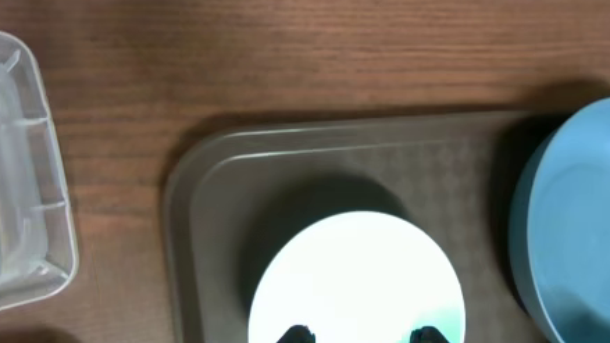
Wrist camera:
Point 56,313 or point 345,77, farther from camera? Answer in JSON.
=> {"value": "point 345,77"}
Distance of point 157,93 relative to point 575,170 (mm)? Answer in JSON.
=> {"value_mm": 301}
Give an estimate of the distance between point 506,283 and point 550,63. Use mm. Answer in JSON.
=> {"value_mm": 182}
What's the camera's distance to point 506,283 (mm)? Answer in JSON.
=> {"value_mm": 305}
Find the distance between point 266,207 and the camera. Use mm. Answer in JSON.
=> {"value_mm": 277}
